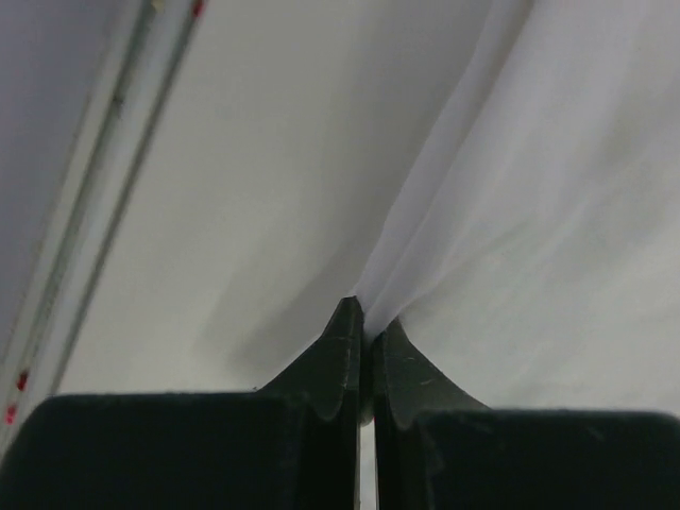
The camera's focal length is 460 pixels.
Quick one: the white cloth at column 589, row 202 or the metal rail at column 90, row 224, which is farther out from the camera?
metal rail
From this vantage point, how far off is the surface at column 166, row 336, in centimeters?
22.4
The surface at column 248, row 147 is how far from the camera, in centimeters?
19.6
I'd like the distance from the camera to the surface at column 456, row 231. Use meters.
0.158
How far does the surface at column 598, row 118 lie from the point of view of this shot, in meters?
0.154
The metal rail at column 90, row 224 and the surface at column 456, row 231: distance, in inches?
6.9
